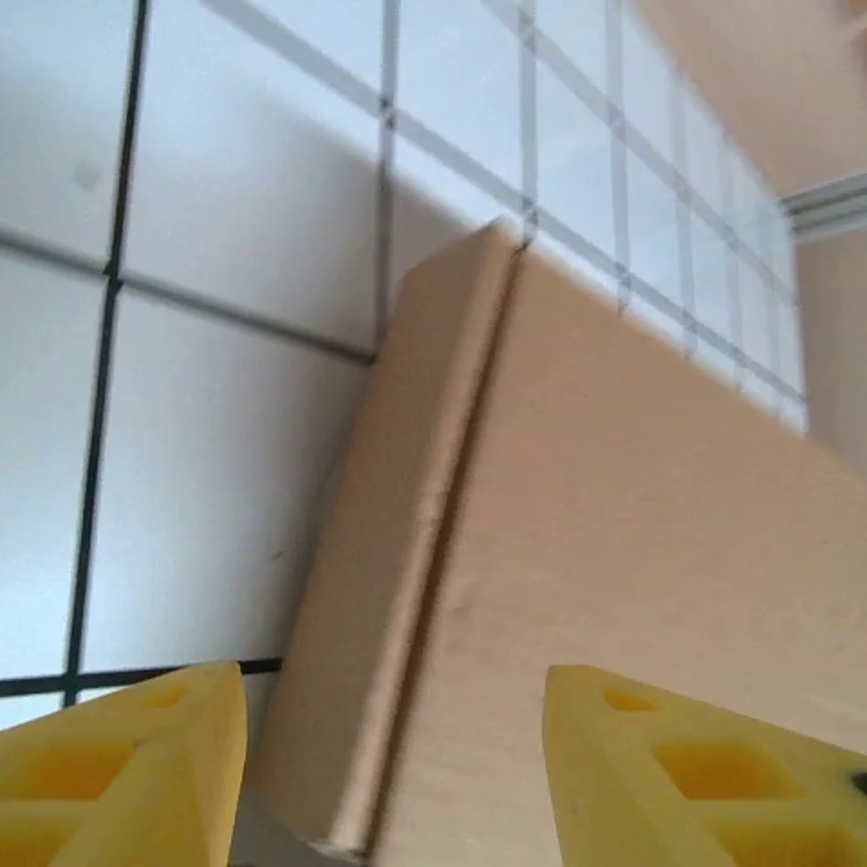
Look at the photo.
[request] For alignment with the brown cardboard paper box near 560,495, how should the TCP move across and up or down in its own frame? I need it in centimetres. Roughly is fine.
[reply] right by 5 centimetres, down by 3 centimetres
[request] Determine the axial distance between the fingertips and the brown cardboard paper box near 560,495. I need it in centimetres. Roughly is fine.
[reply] roughly 10 centimetres
